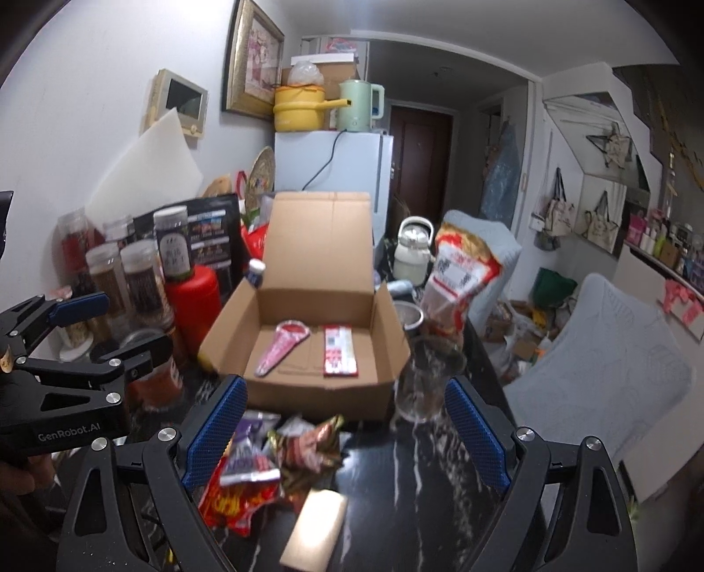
<question>one word, left or right: which side of the large red-and-white snack bag at (457, 272) is the pale flat packet at (314, 523) on in the picture? Answer in JSON.</question>
<answer>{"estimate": "left"}</answer>
<question>Moving the red flat packet at (339, 351) horizontally to reach the large red-and-white snack bag at (457, 272): right or left? Answer in JSON.</question>
<answer>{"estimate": "right"}</answer>
<question>Moving the pale flat packet at (314, 523) so it sits at the large red-and-white snack bag at (457, 272): farther from the camera, or closer to the camera? Answer in JSON.</question>
<answer>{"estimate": "farther"}</answer>
<question>To bring the open cardboard box at (308, 395) to the large red-and-white snack bag at (457, 272), is the motion to the right or to the left in the image? Answer in JSON.</question>
<answer>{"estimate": "right"}</answer>
<question>vertically in the picture, does the pink cone-shaped packet at (281, 347) go down or up to reach the pale flat packet at (314, 523)? Answer in JSON.</question>
<answer>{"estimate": "down"}</answer>
